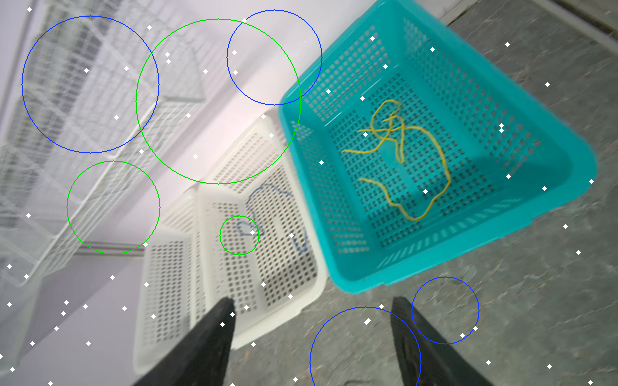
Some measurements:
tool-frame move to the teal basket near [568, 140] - 21.6cm to the right, 3.8cm up, 11.3cm forward.
